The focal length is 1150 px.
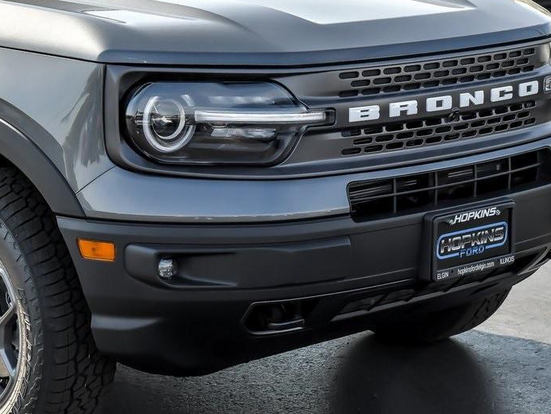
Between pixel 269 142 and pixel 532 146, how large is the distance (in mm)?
816

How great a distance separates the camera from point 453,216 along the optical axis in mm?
2867

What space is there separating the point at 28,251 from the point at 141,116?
0.45 metres

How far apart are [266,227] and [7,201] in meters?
0.67

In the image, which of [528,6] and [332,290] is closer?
[332,290]

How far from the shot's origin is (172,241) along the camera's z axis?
2.62 m

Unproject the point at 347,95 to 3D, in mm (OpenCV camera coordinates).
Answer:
(173, -271, 2806)

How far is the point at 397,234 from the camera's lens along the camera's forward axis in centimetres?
279

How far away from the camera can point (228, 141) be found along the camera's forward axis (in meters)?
2.70

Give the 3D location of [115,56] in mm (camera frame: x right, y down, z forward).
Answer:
(-369, -348, 2649)

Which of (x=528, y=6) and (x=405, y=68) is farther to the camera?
(x=528, y=6)

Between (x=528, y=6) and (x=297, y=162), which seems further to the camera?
(x=528, y=6)

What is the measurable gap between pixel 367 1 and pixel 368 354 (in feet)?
4.51

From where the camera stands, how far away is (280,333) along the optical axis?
2.78 meters

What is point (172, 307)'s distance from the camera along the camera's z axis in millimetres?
2689

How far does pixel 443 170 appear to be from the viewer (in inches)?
115

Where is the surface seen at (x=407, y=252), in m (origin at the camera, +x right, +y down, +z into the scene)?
(0.32, 0.11, 2.82)

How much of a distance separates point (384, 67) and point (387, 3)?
0.37m

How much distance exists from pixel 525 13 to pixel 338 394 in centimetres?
130

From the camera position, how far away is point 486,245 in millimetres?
2963

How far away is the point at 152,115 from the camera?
2.67 meters
